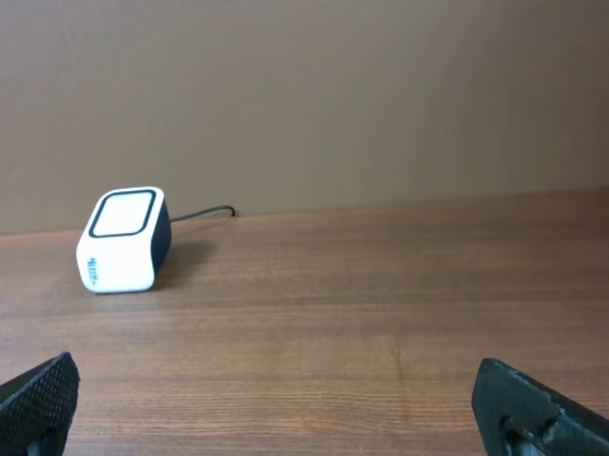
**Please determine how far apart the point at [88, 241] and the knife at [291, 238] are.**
There isn't a knife in this view.

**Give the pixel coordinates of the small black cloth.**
I don't see a small black cloth.

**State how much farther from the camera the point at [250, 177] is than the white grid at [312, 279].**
I don't see the white grid anywhere in the frame.

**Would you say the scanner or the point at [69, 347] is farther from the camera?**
The scanner.

